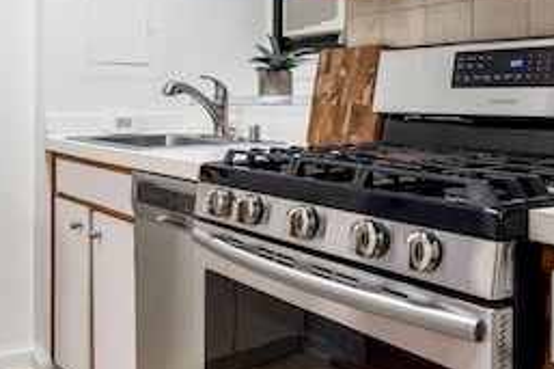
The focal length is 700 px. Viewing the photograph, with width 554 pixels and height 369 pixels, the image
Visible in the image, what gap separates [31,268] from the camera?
262 cm

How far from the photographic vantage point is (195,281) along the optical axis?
1634mm

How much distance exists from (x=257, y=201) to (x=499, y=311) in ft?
1.69

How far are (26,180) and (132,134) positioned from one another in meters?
0.45

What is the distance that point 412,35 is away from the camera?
1.97 metres

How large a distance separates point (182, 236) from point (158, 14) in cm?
131

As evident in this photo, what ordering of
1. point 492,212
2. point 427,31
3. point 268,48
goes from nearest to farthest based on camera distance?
point 492,212
point 427,31
point 268,48

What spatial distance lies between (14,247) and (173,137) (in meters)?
0.73

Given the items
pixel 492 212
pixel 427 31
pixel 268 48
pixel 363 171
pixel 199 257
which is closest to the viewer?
pixel 492 212

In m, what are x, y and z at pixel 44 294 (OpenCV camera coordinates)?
(-0.85, 0.39, 2.51)

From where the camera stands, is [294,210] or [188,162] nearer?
[294,210]

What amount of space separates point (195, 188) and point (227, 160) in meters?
0.13

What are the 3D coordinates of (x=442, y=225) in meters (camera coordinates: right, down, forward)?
(0.23, 0.05, 1.06)

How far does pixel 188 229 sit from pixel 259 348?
0.35 m

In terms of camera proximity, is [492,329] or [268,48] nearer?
[492,329]

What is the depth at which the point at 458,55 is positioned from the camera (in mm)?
1760

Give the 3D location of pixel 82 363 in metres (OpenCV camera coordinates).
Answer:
(-0.62, 0.56, 2.24)

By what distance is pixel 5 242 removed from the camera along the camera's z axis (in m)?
2.55

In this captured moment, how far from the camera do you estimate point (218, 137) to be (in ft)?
8.44

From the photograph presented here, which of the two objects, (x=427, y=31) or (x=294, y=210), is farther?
(x=427, y=31)

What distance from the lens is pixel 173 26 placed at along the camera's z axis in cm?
276

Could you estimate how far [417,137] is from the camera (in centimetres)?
185

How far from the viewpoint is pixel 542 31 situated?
1669mm
